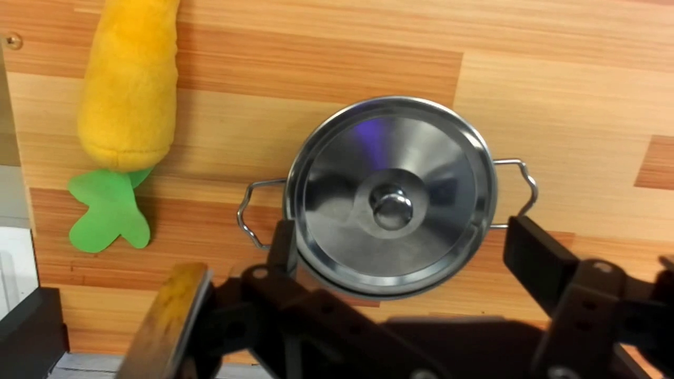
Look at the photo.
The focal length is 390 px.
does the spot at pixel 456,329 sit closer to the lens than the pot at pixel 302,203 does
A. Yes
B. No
A
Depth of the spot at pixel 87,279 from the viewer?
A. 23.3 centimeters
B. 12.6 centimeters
A
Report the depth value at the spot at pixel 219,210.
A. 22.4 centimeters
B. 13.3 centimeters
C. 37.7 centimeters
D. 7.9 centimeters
A
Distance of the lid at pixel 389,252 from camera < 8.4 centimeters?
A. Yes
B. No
B
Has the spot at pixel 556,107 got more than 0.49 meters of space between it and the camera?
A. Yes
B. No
B
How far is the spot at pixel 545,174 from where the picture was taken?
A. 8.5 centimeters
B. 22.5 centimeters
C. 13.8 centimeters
B
